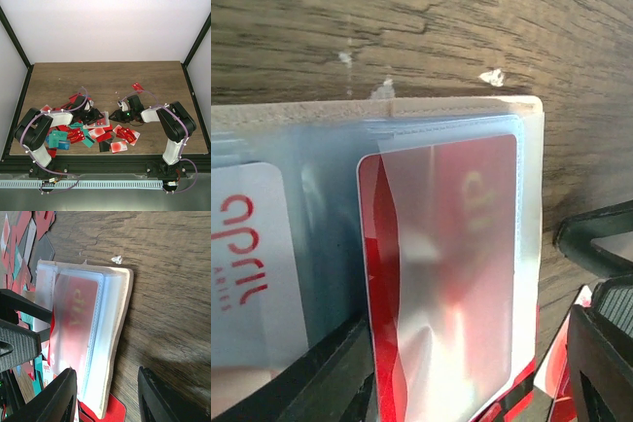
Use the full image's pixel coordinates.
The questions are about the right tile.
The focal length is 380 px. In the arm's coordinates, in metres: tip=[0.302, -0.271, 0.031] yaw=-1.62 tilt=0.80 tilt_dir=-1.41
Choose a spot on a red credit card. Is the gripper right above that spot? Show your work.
Red credit card: at (440, 247)
Where the gripper would land: (438, 308)
Error right in the picture ≈ 0.001 m
Error up in the picture ≈ 0.018 m
Picture right, in the arm's axes = (cos(yaw), sin(yaw)) = (cos(-1.62), sin(-1.62)) = (-0.049, -0.999)
Picture up, in the arm's axes = (-sin(yaw), cos(yaw)) = (0.999, -0.049)
Move = error right · picture right + error up · picture up = 0.001 · (-0.049, -0.999) + 0.018 · (0.999, -0.049) = (0.018, -0.002) m
Target = tip + move = (0.302, -0.271) + (0.018, -0.002) = (0.320, -0.273) m
Distance to move = √(0.018² + (-0.002)²) = 0.018 m
Lined up (within 0.02 m)? 0.018 < 0.02, so yes
